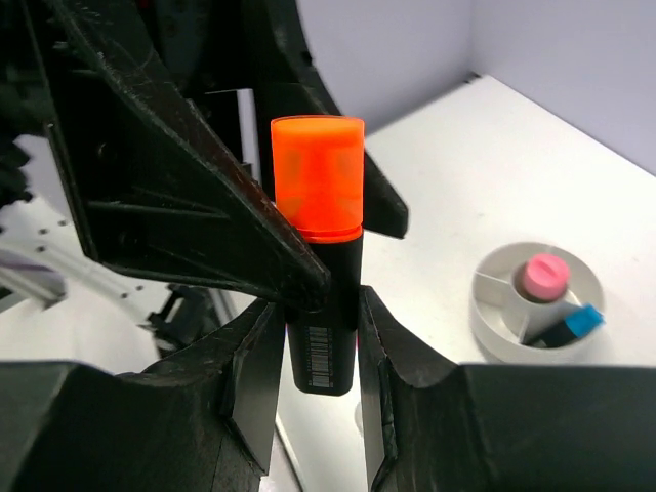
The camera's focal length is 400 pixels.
> Compute the norm of the vector from the white tub at (492,309) to the pink tube at (540,278). Use centimetres. Answer in a sentence.
The pink tube at (540,278) lies at a distance from the white tub at (492,309) of about 12.4 centimetres.
> Looking at this photo, would you say the pink tube at (540,278) is nearer to the camera than the surface at (221,214)?
No.
> Please give distance of the surface at (221,214) from the orange-capped marker at (322,254). Use centimetres. Answer in a sentence.
Going straight from the surface at (221,214) to the orange-capped marker at (322,254) covers 3.2 centimetres.
> What's the camera depth reading for the orange-capped marker at (322,254), in centimetres? Answer in a sentence.
The distance from the camera to the orange-capped marker at (322,254) is 12.4 centimetres.
> Depth-wise, the surface at (441,343) or the surface at (153,89): which comes first? Answer in a sentence.
Of the surface at (153,89) and the surface at (441,343), the one nearer the lens is the surface at (153,89).
> Check if the white tub at (492,309) is closer to camera than the blue-capped marker at (574,326).
No.
